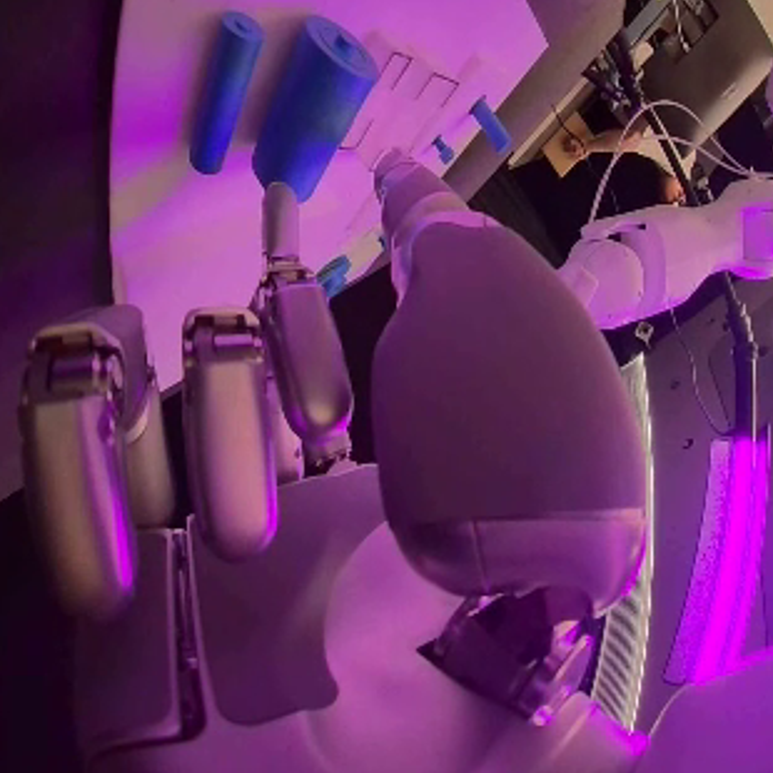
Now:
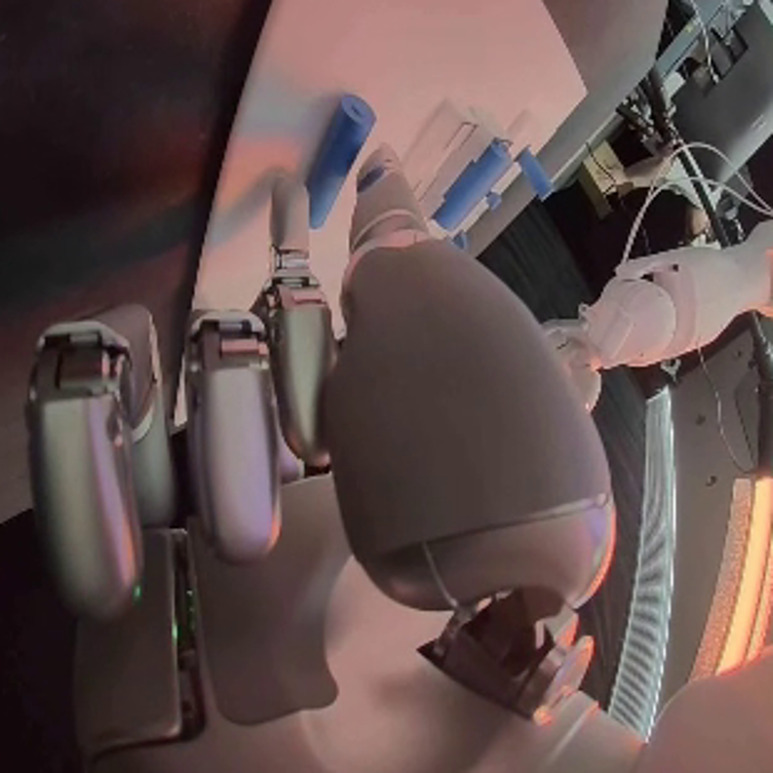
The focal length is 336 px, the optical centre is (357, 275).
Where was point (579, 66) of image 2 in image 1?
[536, 12]
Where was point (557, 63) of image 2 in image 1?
[509, 2]
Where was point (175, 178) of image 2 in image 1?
[64, 123]
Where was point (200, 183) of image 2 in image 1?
[94, 128]
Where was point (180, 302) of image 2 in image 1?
[97, 270]
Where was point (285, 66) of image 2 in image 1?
out of view
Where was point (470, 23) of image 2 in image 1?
out of view
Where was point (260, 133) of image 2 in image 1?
[148, 63]
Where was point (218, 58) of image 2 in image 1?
out of view
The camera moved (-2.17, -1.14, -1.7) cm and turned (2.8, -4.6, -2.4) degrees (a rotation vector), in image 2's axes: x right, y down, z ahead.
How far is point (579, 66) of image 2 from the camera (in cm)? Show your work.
Match in image 1: (536, 12)
Lens distortion: too large to triangulate
Depth by eye ≈ 24.2 cm
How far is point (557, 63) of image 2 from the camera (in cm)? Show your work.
Match in image 1: (509, 2)
Lens distortion: too large to triangulate
Depth by eye ≈ 20.5 cm
